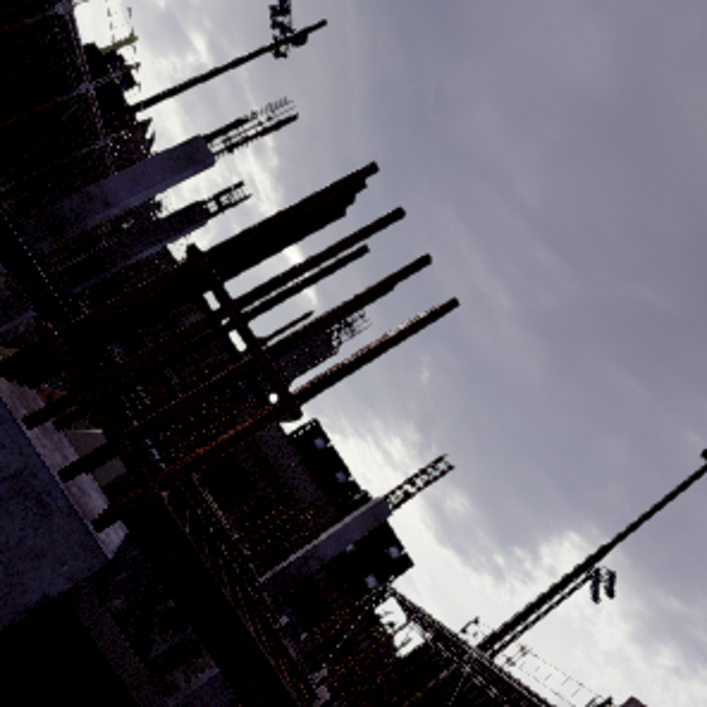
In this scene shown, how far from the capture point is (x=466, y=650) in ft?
55.2

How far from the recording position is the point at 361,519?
2210cm

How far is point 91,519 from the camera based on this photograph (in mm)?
1953

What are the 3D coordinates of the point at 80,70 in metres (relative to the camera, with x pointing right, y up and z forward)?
(-7.29, 7.67, 21.84)

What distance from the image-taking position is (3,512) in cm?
181

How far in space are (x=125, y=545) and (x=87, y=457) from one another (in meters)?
23.1

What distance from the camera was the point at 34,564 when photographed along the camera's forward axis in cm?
181

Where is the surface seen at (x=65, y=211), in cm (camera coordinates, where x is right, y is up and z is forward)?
(-582, 290, 1650)

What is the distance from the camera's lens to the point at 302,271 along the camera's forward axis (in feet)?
6.80

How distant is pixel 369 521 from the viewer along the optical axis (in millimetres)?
22143

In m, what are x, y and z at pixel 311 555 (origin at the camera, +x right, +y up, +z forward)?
(-1.06, -5.75, 21.71)

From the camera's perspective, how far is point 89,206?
16.6 metres

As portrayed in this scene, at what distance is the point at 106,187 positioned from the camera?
54.9ft

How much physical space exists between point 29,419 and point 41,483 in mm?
169
